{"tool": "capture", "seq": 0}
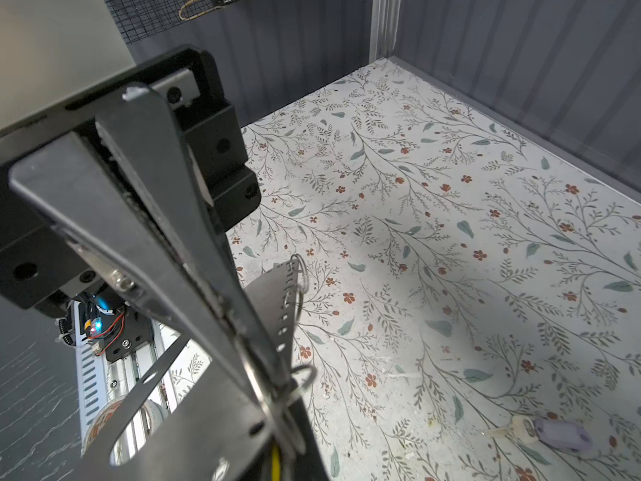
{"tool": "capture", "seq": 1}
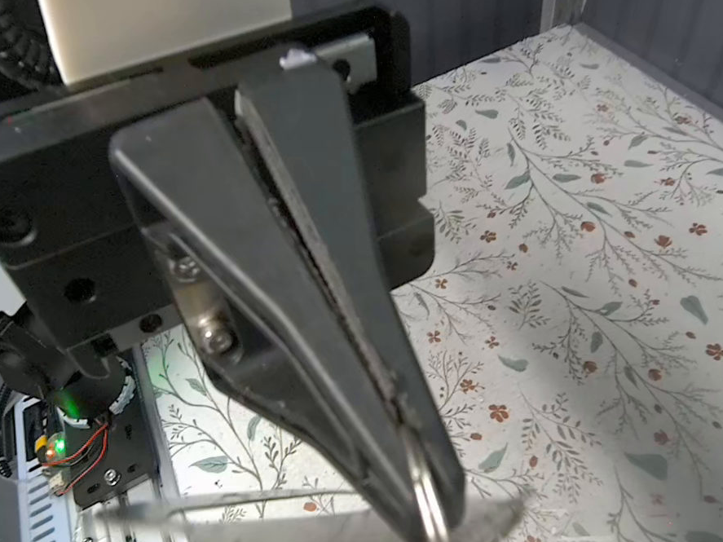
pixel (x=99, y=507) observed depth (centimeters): 46.1
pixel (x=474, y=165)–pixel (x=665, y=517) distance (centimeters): 41.2
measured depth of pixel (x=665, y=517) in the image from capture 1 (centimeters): 39.1
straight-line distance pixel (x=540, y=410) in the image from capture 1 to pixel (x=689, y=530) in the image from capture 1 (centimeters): 13.4
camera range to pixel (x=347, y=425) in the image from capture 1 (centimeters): 7.8
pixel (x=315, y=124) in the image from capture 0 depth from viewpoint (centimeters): 66.7
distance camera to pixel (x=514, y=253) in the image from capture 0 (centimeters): 47.8
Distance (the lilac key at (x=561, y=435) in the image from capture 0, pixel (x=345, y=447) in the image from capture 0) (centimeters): 22.3
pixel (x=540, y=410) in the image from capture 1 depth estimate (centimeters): 45.9
